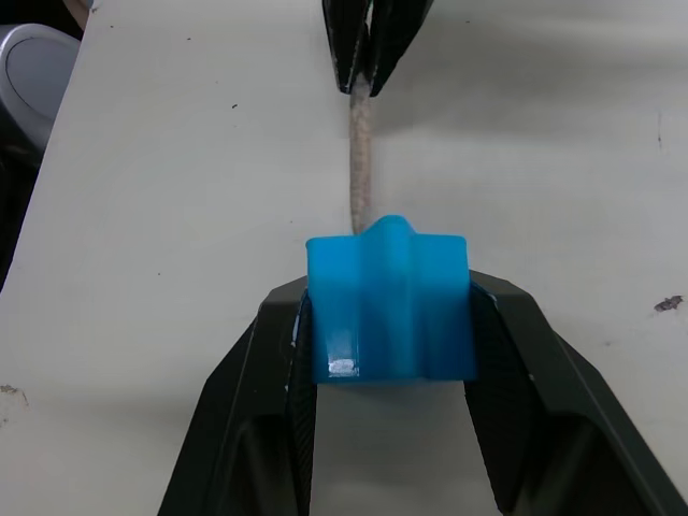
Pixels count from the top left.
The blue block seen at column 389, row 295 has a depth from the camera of 7.7 cm.
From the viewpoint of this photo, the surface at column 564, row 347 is 6.6 cm away.
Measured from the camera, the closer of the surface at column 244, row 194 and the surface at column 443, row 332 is the surface at column 443, row 332.
